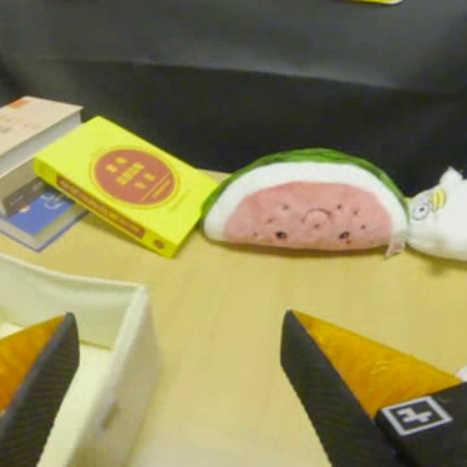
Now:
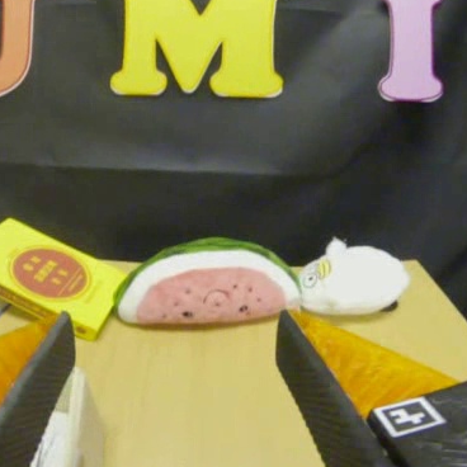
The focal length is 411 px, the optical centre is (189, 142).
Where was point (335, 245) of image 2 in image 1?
[451, 176]
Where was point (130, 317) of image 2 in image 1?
[216, 234]
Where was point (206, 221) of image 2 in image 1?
[315, 130]
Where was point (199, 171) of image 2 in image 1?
[311, 80]
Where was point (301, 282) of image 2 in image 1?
[410, 212]
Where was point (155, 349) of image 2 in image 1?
[238, 273]
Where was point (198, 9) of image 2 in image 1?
out of view
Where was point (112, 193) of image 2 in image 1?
[214, 98]
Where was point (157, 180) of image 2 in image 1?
[265, 86]
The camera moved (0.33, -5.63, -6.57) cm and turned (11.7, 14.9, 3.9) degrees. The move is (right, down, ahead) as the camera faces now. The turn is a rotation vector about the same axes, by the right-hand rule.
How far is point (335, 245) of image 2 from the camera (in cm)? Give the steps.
Same point in image 1: (451, 176)
Lens distortion: too large to triangulate
Depth by eye ~ 67.3 cm
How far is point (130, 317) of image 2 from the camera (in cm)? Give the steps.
Same point in image 1: (216, 234)
Lens distortion: too large to triangulate
Depth by eye ~ 58.8 cm
